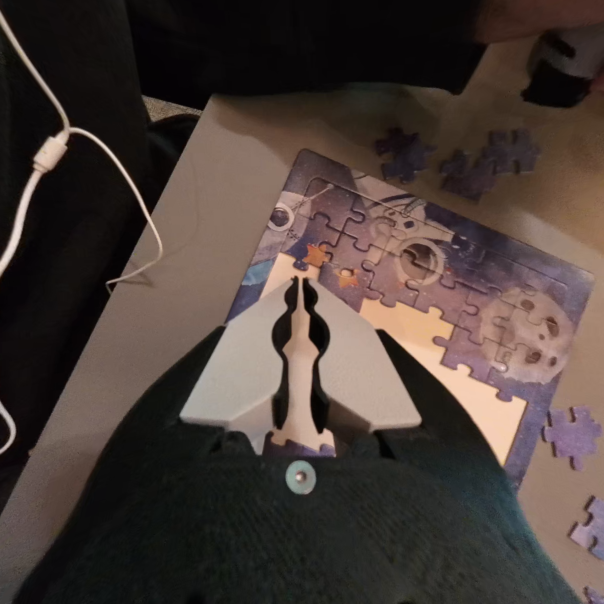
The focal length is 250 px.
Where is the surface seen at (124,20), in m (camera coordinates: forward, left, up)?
(0.136, 0.095, 0.151)

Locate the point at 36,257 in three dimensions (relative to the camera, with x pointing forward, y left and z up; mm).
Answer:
(134, 140, 23)

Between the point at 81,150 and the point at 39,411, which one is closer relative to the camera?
the point at 81,150

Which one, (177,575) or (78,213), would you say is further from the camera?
(78,213)

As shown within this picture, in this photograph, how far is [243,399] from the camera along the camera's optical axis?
6.9 centimetres

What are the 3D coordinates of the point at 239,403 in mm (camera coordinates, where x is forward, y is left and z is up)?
(68, 17, -27)

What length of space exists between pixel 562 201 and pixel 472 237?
0.068 meters

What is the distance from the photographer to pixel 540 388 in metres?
0.168

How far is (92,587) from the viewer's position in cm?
3.8

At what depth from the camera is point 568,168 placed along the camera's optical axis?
17.4cm

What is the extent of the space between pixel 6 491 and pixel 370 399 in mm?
252

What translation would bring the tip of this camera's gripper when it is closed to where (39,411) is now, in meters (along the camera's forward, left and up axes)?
(0.007, 0.165, -0.083)

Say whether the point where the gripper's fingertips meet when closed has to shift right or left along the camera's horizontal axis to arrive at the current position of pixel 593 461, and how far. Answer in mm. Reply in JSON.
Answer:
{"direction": "right", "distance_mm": 192}

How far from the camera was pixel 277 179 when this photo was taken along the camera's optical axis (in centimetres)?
16.8

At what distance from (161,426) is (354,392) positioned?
50mm

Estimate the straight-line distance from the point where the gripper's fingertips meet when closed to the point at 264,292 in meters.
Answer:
0.029

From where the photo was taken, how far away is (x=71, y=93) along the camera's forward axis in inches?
4.88

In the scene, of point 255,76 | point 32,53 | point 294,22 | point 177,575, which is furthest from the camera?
point 255,76

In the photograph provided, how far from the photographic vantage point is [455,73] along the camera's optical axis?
0.138m

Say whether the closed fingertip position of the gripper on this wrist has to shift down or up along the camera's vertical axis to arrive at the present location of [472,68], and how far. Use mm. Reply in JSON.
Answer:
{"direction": "up", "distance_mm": 114}

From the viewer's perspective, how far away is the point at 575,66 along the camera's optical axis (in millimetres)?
121

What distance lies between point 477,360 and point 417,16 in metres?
0.188

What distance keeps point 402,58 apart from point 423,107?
0.157 feet

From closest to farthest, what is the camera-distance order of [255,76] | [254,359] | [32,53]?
[254,359] < [32,53] < [255,76]

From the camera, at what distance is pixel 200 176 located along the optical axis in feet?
0.547

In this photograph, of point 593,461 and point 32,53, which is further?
point 593,461

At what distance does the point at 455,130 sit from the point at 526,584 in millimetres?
221
